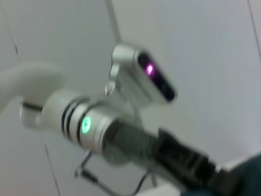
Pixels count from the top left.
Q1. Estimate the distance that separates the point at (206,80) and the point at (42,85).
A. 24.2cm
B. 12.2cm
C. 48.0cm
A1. C

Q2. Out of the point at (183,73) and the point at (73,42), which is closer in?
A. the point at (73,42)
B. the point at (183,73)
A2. B

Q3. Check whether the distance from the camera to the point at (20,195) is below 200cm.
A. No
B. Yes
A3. B

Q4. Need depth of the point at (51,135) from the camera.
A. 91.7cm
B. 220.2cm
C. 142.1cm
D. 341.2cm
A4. C

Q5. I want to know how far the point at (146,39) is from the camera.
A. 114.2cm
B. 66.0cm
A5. A

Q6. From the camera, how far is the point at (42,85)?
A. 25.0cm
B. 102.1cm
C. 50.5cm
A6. C

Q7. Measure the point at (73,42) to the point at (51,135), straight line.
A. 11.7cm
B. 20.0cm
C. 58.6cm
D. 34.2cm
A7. D

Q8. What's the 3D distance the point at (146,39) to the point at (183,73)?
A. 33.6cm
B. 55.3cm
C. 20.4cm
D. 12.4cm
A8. C

